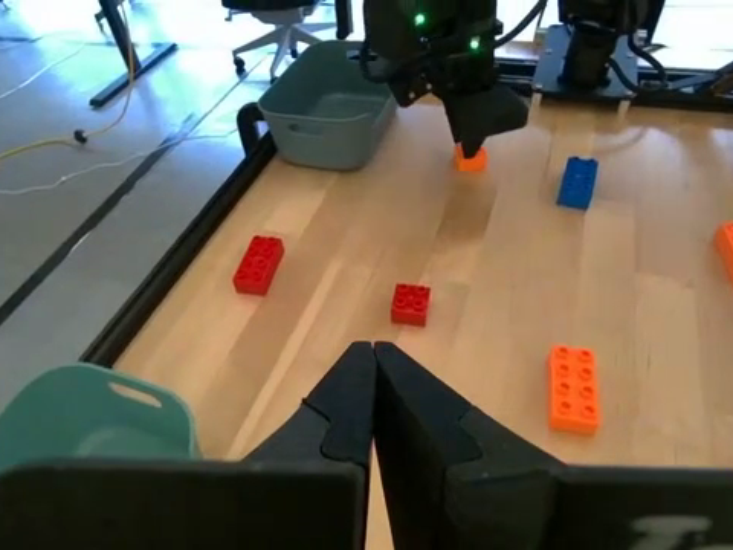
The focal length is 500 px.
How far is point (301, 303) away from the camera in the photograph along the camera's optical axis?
1.577 ft

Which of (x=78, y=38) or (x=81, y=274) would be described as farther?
(x=78, y=38)

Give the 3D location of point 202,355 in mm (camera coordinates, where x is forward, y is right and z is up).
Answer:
(446, -152, -74)

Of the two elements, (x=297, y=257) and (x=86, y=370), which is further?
(x=297, y=257)

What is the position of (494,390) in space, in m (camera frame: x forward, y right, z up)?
(0.406, 0.101, -0.093)

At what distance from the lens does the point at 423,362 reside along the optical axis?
0.428 metres

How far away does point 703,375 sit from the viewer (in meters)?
0.405

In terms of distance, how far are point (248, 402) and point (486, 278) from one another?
0.251 meters

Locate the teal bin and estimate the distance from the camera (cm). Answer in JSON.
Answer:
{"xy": [95, 428], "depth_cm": 38.8}

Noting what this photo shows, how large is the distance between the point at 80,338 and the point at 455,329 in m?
1.639

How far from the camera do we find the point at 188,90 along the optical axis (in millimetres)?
2975

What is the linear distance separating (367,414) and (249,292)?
43.7cm

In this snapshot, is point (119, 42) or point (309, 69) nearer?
point (309, 69)

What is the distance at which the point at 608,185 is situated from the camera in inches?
22.36

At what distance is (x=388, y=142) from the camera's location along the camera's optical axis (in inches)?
26.10

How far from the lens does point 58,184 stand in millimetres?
2395

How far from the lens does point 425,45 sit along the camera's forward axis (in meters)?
0.450

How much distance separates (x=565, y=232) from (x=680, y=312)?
12.6cm
